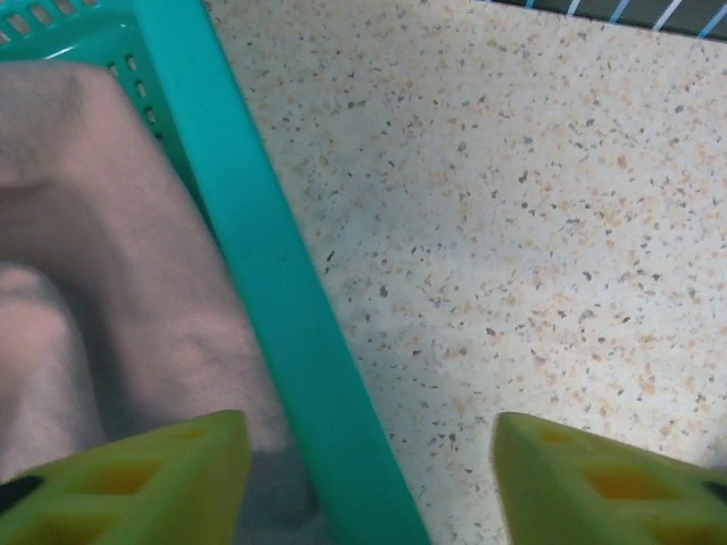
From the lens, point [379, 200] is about 18.4 centimeters away.
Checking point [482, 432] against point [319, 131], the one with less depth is point [482, 432].
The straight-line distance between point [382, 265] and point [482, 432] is 7.4 centimeters.
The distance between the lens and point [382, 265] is 17.9 centimeters.
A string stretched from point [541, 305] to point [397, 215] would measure 6.7 centimeters.
